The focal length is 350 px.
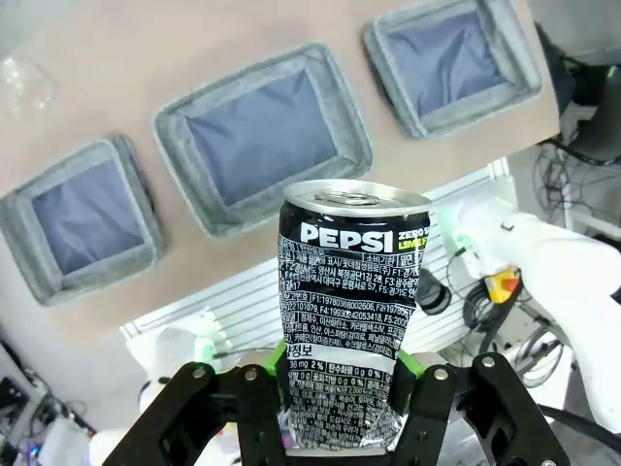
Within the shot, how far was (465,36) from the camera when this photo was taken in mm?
539

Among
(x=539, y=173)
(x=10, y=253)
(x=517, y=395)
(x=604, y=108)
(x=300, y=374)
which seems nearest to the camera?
(x=517, y=395)

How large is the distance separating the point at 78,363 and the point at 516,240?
2122 mm

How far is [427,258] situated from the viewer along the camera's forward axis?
84.1 centimetres

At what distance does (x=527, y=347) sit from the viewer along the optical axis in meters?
0.88

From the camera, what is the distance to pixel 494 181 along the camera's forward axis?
0.80 metres

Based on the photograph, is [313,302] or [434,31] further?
[434,31]

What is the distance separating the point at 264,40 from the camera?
0.51 metres

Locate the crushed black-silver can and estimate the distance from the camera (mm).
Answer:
(348, 282), 102 mm

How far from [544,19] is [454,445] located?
210.5 cm

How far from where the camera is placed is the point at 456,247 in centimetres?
81.5

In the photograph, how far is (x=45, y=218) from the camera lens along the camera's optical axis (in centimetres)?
52.0

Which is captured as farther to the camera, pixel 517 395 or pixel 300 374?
pixel 300 374

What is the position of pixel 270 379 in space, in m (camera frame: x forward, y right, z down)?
(0.104, -0.014, 0.044)

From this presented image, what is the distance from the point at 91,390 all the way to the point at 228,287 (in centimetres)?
165.3

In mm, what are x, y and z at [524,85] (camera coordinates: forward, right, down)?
(542, 403, -289)

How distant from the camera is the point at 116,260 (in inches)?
22.35

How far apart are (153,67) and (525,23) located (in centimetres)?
73.2
